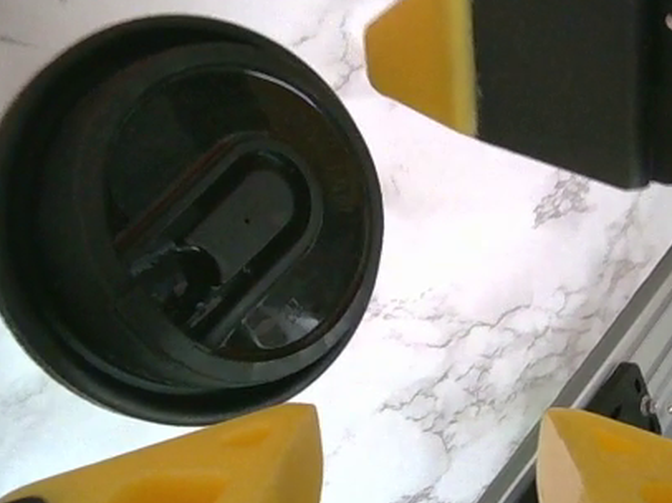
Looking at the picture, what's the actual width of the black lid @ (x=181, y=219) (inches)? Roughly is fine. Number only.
3

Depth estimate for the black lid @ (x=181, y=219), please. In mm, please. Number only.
127

